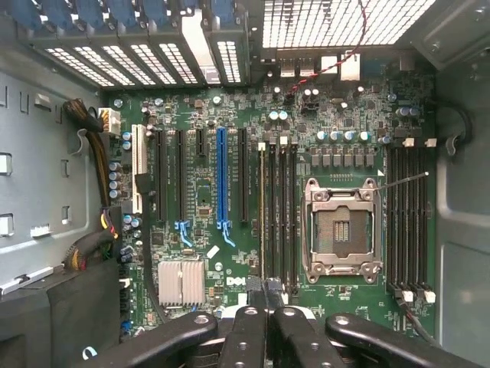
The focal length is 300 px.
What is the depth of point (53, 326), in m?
0.19
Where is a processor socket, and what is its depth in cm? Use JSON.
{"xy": [341, 218], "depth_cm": 29.2}
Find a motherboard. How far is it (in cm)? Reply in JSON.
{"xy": [271, 175], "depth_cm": 29.5}
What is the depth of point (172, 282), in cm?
29.3
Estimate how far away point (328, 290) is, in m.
0.30
